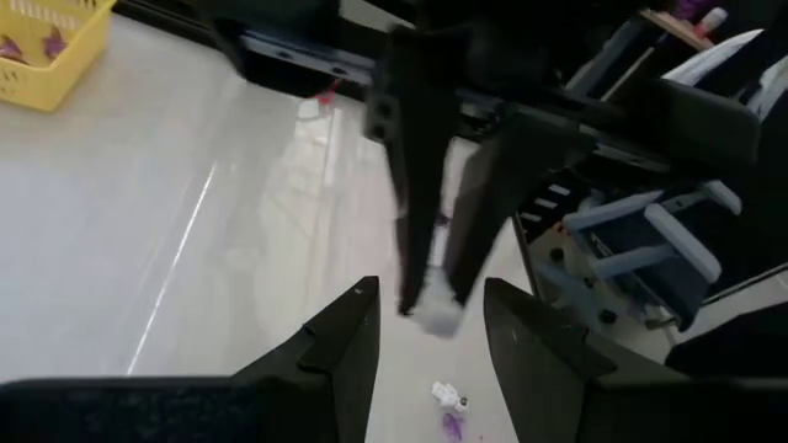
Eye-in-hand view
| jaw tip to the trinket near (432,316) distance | 2 cm |
